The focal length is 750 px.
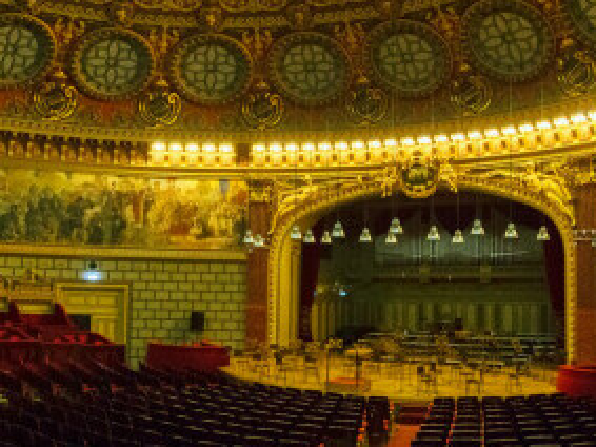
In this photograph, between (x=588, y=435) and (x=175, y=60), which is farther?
(x=175, y=60)

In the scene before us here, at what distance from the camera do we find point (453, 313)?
3589cm

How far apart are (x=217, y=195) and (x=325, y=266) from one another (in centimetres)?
892

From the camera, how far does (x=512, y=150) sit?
25.9m

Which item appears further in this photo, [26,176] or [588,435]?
[26,176]

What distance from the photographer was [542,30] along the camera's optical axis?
80.5ft

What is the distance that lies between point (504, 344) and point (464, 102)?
10.2 m

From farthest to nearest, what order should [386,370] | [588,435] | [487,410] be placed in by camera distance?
1. [386,370]
2. [487,410]
3. [588,435]

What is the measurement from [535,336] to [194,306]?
15519 mm

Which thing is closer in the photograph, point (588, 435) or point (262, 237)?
point (588, 435)

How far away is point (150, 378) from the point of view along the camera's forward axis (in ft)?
58.8

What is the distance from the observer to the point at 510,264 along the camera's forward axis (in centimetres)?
3483

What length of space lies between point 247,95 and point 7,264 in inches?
433

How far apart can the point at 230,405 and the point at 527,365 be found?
54.0 ft

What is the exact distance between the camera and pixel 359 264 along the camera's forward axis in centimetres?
3778

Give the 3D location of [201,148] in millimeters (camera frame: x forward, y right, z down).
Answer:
(29140, -3811, -2872)

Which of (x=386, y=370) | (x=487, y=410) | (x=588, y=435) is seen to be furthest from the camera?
(x=386, y=370)

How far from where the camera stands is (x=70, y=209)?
28.1 m

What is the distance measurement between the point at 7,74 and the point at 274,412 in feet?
64.9

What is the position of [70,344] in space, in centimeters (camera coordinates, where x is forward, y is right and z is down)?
(2287, -710, 380)

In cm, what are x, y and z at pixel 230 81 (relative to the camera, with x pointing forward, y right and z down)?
(2899, -264, -544)

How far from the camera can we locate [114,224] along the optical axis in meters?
28.5

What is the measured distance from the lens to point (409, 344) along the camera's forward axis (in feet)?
102
